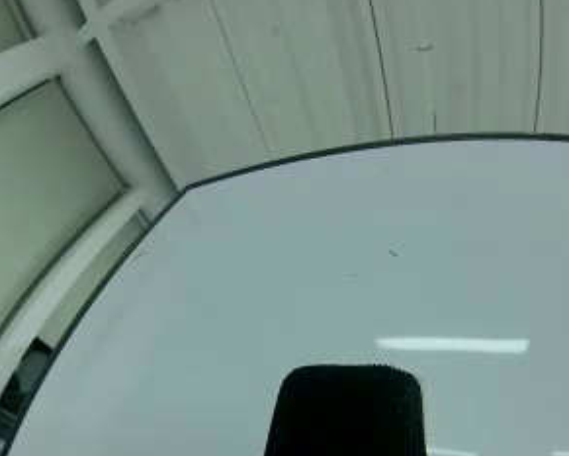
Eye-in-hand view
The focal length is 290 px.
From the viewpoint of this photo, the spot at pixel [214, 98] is 1.6 meters away.
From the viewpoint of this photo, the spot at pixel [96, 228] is 1.4 meters away.
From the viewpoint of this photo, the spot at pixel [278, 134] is 1.7 meters away.
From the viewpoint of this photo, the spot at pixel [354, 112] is 1.5 meters away.
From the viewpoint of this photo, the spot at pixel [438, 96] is 1.3 meters away.
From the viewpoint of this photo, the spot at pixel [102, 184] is 1.6 meters away.
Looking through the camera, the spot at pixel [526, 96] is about 1.2 meters away.
